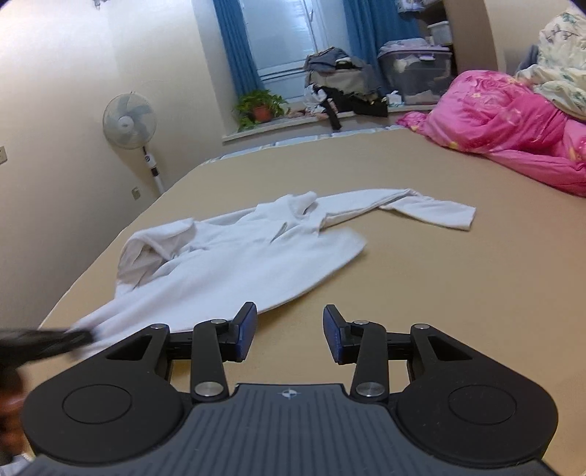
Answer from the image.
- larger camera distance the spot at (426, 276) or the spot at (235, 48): The spot at (235, 48).
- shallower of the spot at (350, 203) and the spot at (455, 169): The spot at (350, 203).
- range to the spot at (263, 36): 84.0 inches.
